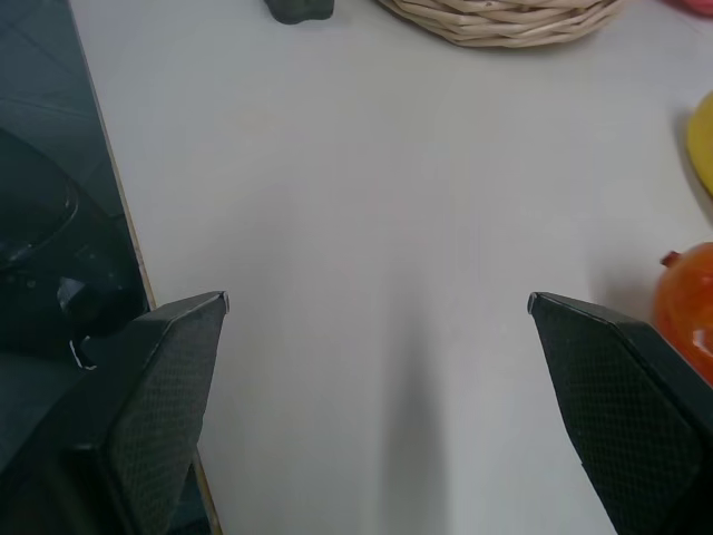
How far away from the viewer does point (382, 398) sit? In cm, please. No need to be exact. Around 15 centimetres.
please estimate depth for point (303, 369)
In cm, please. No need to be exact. Around 15 centimetres.
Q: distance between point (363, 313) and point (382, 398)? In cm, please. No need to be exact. Around 3 centimetres.
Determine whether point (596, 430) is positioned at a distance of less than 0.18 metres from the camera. Yes.
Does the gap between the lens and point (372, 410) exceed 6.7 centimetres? Yes.
